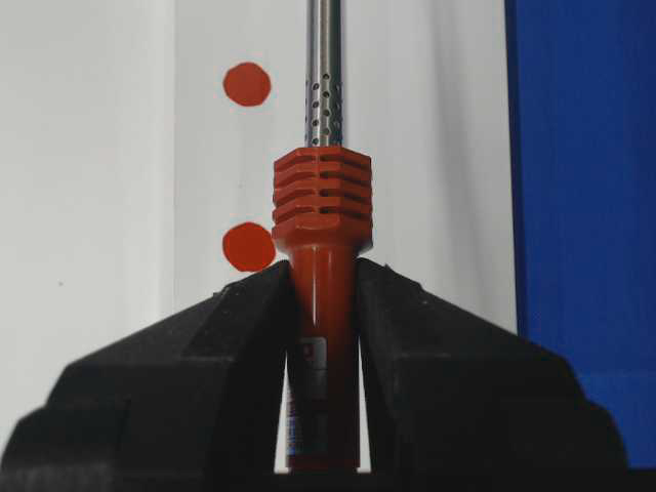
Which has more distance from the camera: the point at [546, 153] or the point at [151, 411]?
the point at [546, 153]
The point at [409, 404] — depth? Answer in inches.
3.0 inches
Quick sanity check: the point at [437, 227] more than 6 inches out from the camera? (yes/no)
yes
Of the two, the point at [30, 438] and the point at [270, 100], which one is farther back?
the point at [270, 100]
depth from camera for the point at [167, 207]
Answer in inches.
10.1 inches
